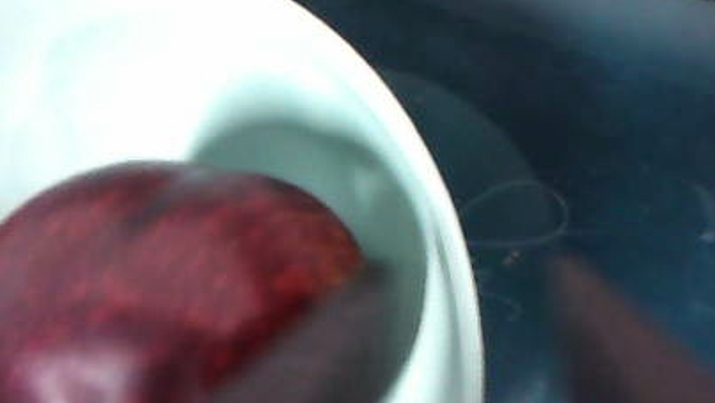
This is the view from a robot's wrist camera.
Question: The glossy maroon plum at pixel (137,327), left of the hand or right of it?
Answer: left

